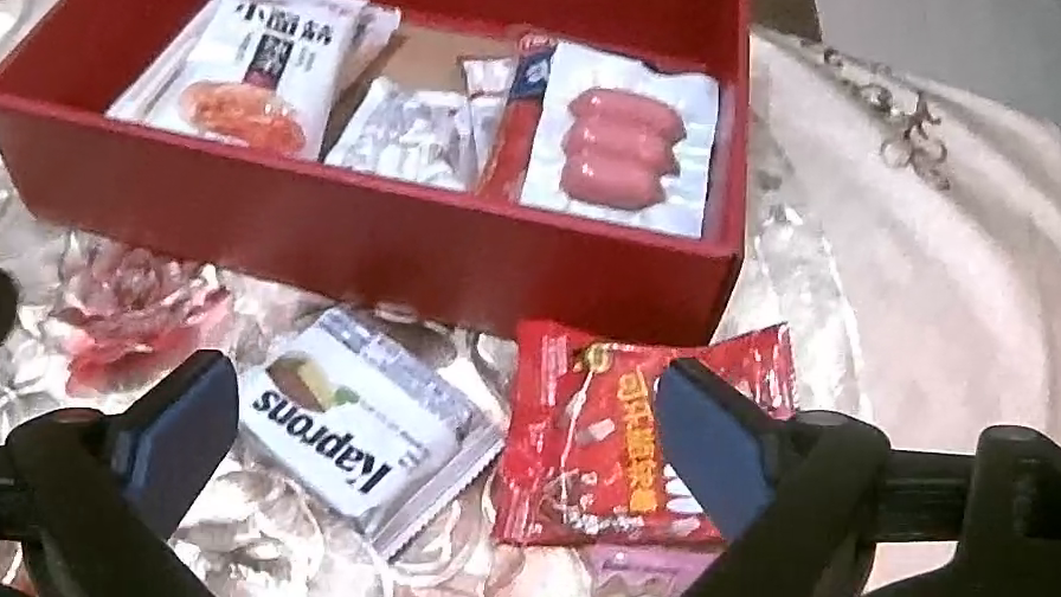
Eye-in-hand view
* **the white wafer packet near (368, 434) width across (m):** 0.077
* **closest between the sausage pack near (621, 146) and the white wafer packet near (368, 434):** white wafer packet
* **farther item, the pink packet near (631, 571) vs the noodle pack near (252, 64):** noodle pack
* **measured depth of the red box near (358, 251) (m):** 0.303
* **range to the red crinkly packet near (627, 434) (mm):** 273
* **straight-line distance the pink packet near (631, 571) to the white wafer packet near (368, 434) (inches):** 3.7
